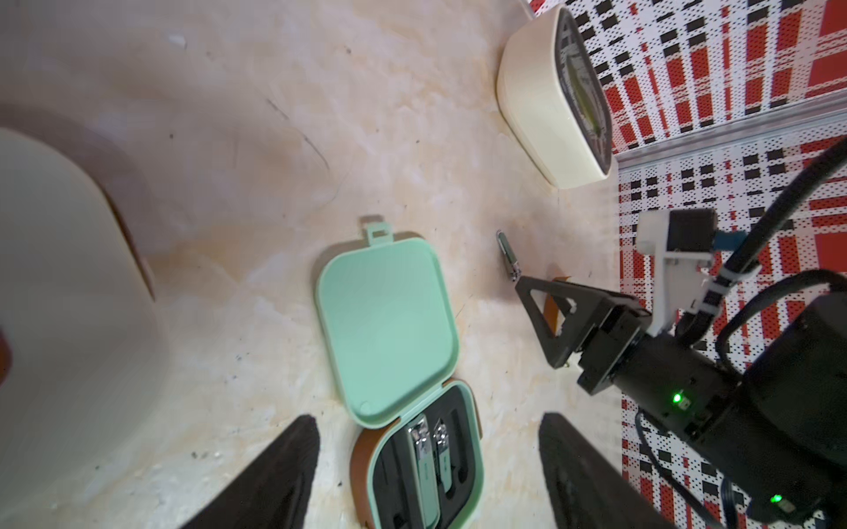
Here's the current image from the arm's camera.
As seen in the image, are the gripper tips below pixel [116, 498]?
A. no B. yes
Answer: A. no
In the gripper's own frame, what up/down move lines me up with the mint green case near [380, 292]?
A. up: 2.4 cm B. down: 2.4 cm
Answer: B. down: 2.4 cm
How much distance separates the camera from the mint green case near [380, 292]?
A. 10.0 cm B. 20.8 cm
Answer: B. 20.8 cm
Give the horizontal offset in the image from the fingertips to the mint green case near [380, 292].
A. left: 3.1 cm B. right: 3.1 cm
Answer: A. left: 3.1 cm
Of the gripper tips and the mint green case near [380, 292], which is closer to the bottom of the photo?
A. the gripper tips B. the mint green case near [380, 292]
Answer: A. the gripper tips
